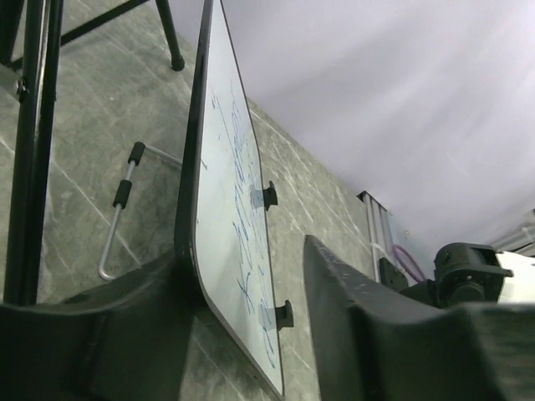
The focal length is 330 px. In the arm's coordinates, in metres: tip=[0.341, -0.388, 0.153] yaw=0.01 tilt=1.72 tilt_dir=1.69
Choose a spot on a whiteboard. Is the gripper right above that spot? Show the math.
Whiteboard: at (231, 230)
Going straight down, the gripper lands at: (236, 256)
Error right in the image ≈ -0.006 m
Error up in the image ≈ 0.013 m
Image right, in the arm's axes = (cos(yaw), sin(yaw)) = (cos(0.01), sin(0.01)) = (1.000, 0.010)
Image up, in the arm's axes = (-sin(yaw), cos(yaw)) = (-0.010, 1.000)
Move = error right × image right + error up × image up = -0.006 × (1.000, 0.010) + 0.013 × (-0.010, 1.000) = (-0.006, 0.013) m
Target = tip + move = (0.341, -0.388) + (-0.006, 0.013) = (0.335, -0.375) m
Length of the move = √((-0.006)² + 0.013²) = 0.014 m
Lined up (within 0.02 m)? 0.014 < 0.02, so yes
